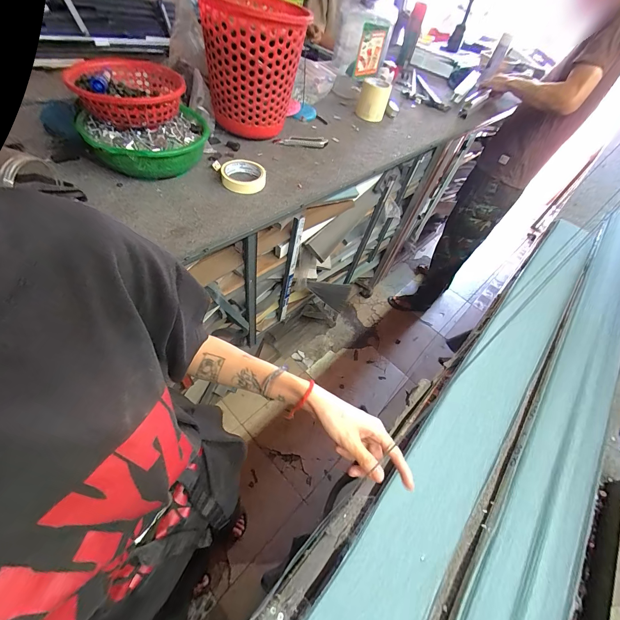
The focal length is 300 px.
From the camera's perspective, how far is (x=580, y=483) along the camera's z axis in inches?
18.25

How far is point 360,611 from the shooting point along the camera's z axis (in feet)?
1.088

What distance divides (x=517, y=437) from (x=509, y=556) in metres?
0.173

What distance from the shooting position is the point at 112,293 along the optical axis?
0.213 m

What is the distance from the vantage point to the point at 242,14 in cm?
56.9

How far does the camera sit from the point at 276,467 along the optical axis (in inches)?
47.73

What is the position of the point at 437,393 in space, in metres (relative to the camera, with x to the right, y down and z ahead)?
(0.231, 0.151, 0.538)

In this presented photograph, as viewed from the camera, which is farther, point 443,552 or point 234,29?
point 234,29

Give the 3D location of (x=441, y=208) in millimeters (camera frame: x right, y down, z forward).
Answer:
(778, -603, 1762)

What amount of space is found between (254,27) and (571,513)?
3.209ft

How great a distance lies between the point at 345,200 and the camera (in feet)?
2.939

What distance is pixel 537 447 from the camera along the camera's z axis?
482mm

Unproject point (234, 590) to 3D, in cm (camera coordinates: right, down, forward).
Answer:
(-24.8, 92.4, 97.9)

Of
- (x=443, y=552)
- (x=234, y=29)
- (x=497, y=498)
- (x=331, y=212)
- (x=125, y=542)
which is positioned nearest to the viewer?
(x=125, y=542)

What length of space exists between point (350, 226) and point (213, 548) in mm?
1181

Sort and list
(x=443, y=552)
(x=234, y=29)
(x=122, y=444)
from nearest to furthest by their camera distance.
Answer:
(x=122, y=444), (x=443, y=552), (x=234, y=29)

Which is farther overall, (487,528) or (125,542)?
(487,528)

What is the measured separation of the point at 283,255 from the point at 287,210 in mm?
235

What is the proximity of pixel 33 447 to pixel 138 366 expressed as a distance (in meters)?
0.073

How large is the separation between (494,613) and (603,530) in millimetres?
223

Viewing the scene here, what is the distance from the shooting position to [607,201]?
42.56 inches

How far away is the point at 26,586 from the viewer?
6.80 inches

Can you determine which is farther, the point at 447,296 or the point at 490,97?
the point at 447,296
